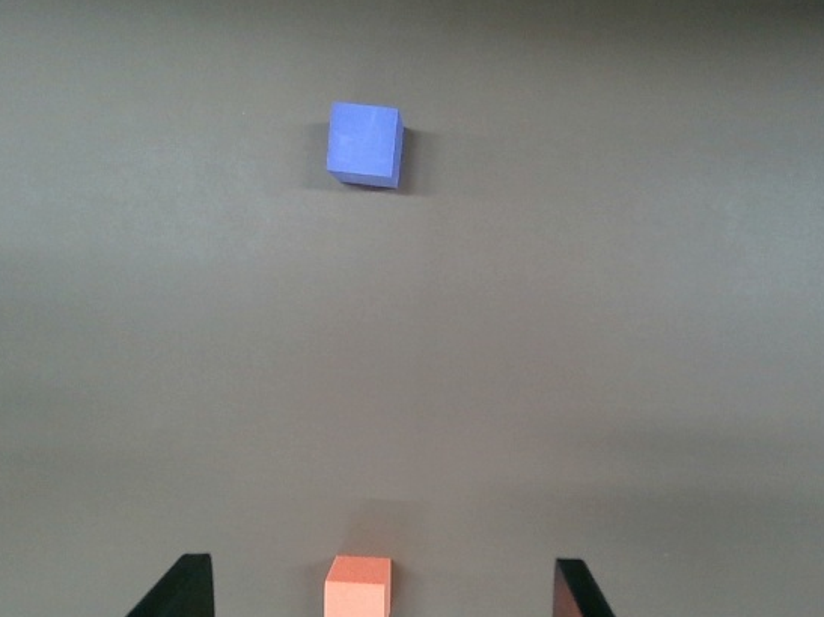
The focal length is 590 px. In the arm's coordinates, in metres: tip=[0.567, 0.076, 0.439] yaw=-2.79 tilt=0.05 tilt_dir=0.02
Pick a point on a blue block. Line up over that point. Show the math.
Blue block: at (365, 151)
Where the gripper would land: (432, 372)
Offset right in the picture ≈ -0.055 m
Offset up in the picture ≈ 0.209 m
Picture right, in the arm's axes = (cos(yaw), sin(yaw)) = (cos(-2.79), sin(-2.79)) = (-0.939, -0.344)
Picture up, in the arm's axes = (-sin(yaw), cos(yaw)) = (0.344, -0.939)
Move = offset right × picture right + offset up × picture up = -0.055 × (-0.939, -0.344) + 0.209 × (0.344, -0.939) = (0.124, -0.177) m
New position = tip + move = (0.567, 0.076) + (0.124, -0.177) = (0.691, -0.101) m
Length of the move = √(0.124² + (-0.177)²) = 0.216 m
Lined up already (within 0.02 m)? 0.216 ≥ 0.02, so no
